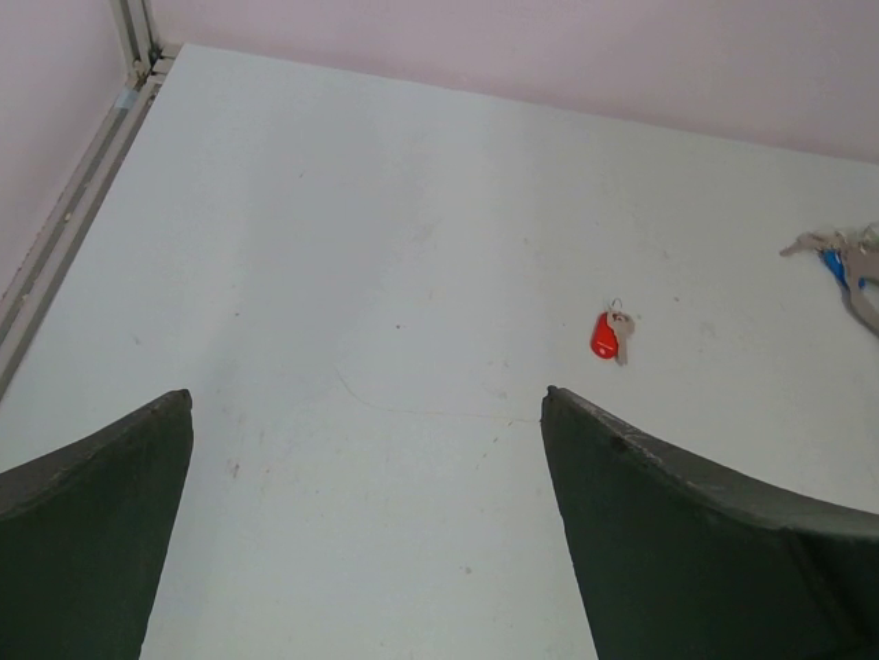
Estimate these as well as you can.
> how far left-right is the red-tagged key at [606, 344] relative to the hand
19.6 cm right.
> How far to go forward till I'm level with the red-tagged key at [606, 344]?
22.7 cm.
